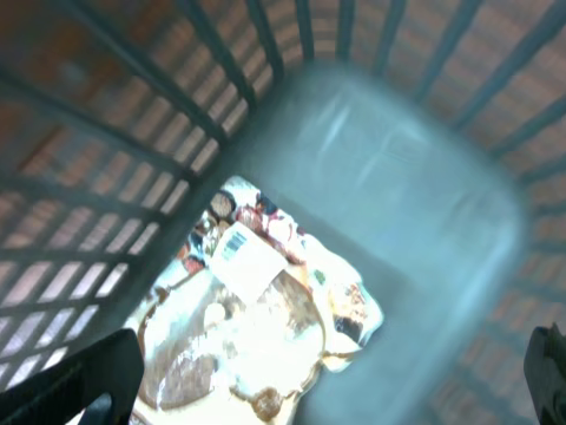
Are the gripper fingertips closer than 12cm to the barcode seen at (236, 241)?
No

